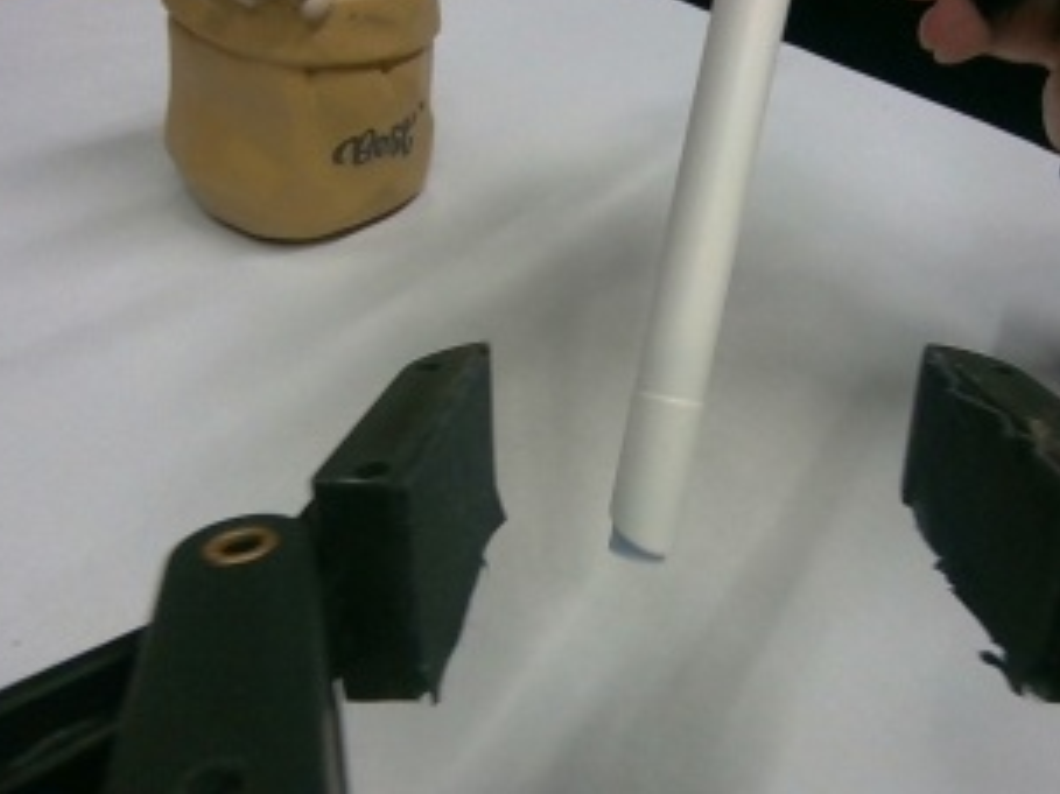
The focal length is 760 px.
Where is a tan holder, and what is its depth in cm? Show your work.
Position in the image: (302, 99)
Endpoints: (173, 97), (428, 97)
Size in the image = 428 − 173 = 255 px
Actual size ≈ 7.5 cm
Distance from the camera = focal length × actual size ÷ size in the image = 760 × 7.5 ÷ 255 = 22.4 cm
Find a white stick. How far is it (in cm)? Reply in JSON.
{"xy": [739, 47], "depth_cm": 10.4}
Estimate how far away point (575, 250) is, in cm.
28.1
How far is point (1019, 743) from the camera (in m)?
0.176
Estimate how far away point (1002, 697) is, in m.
0.184
